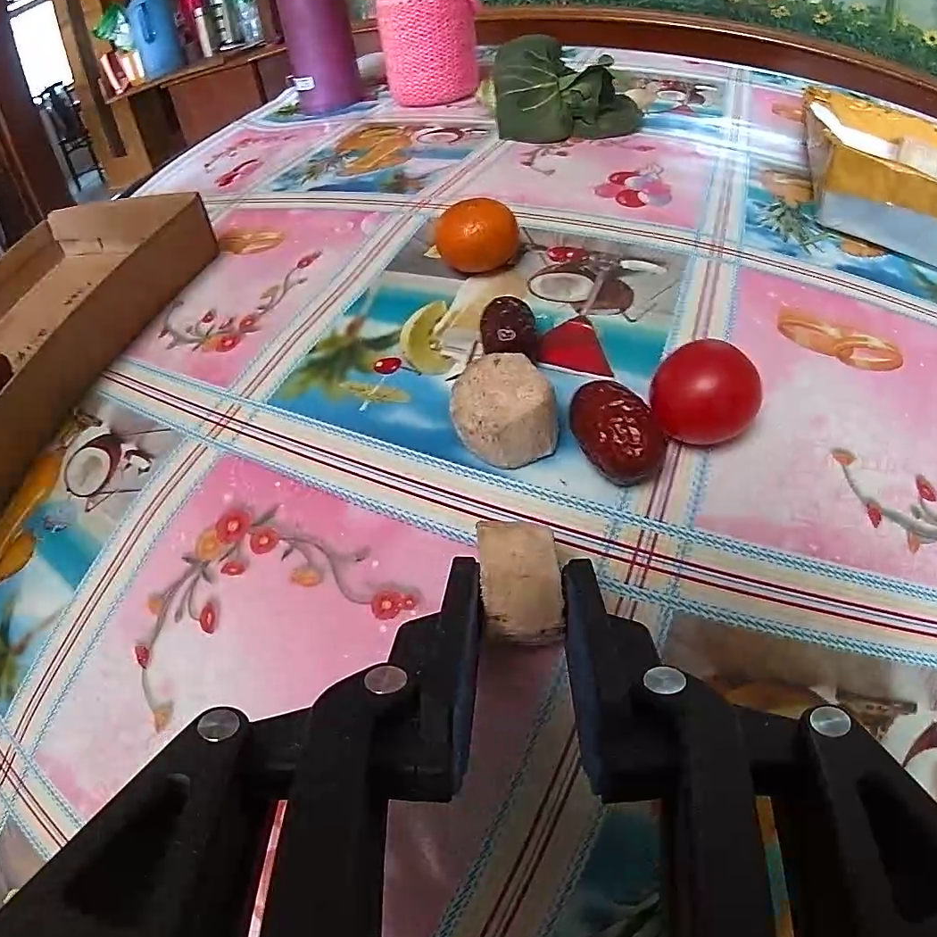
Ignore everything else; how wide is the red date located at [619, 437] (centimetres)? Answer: approximately 2.1 centimetres
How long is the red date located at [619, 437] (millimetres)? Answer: approximately 31 millimetres
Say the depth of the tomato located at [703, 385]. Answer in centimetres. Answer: approximately 14.0 centimetres
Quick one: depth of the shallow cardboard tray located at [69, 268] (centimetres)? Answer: approximately 28.0 centimetres
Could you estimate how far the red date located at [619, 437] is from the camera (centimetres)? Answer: approximately 14.0 centimetres
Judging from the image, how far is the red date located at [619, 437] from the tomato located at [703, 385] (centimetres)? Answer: approximately 2.7 centimetres
